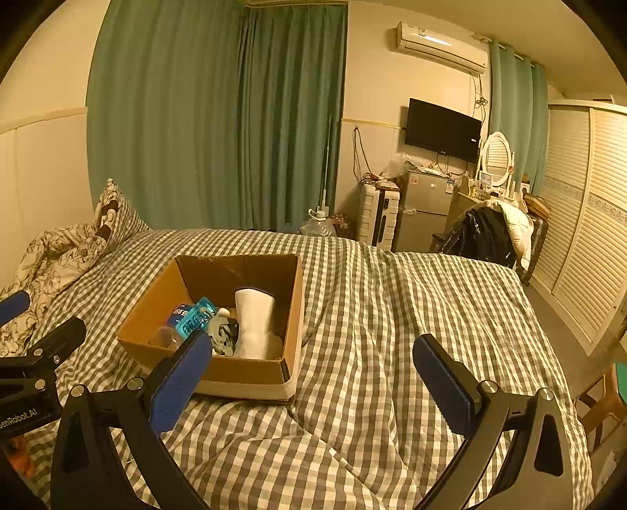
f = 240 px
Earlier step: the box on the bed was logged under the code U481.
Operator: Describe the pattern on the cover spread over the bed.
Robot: It has a dark and white checked gingham pattern.
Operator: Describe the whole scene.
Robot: A bedroom is seen from above a bed, where an open cardboard box holds several items and dark gripper jaws reach in from the bottom of the view. Behind the bed are long curtains, a suitcase, a small fridge, a wall-mounted television and an air conditioner. A dressing table with an oval mirror and a louvred wardrobe stand on the right.
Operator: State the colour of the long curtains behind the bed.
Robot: Muted green
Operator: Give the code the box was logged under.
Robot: U481
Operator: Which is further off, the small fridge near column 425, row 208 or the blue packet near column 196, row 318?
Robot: small fridge
